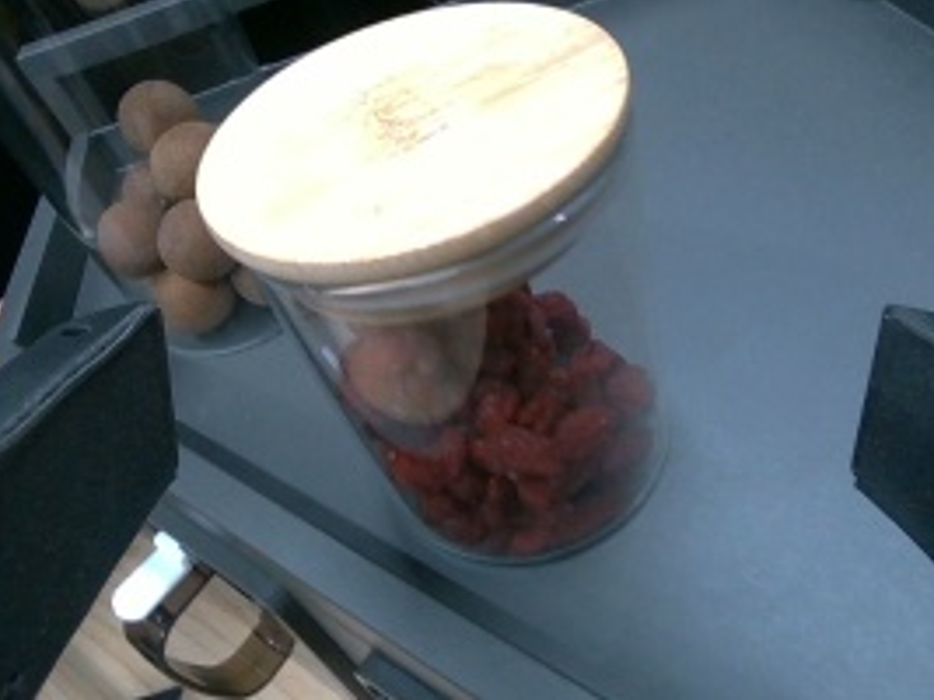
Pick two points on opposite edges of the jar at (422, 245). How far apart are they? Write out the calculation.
True size ≈ 10.2 cm
Endpoints: (401, 17), (452, 550)
Size in the image = √((452 - 401)² + (550 - 17)²) = 535 px
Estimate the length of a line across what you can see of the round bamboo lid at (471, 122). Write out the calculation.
True size ≈ 6.3 cm
Endpoints: (206, 222), (625, 65)
Size in the image = √((625 - 206)² + (222 - 65)²) = 447 px
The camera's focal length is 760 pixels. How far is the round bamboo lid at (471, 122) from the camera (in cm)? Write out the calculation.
Depth = focal length · true size / size in the image = 760 · 6.3 / 447 = 10.7 cm
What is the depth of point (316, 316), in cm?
10.7
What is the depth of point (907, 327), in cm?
8.2
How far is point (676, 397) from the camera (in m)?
0.166
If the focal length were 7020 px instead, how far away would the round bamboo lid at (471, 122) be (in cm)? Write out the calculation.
Depth = focal length · true size / size in the image = 7020 · 6.3 / 447 = 98.9 cm
